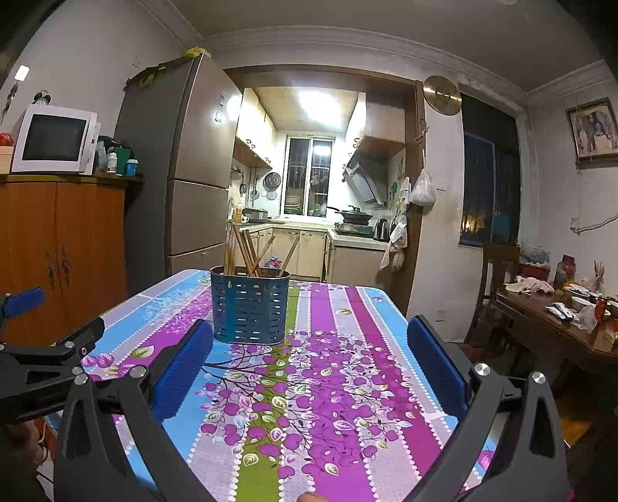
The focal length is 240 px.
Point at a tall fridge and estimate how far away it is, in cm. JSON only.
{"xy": [179, 128], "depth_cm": 86.1}
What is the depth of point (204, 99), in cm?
93.8
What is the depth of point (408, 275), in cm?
165.4
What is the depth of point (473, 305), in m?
1.64
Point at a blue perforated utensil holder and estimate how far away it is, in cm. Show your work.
Pixel: (250, 307)
Edges: (212, 304), (286, 307)
Size in pixels = sqrt((286 - 212)**2 + (307 - 304)**2) = 74 px
Actual size ~ 14.3 cm
Distance from the camera = focal length * actual size / size in pixels = 240 * 14.3 / 74 = 46.4 cm
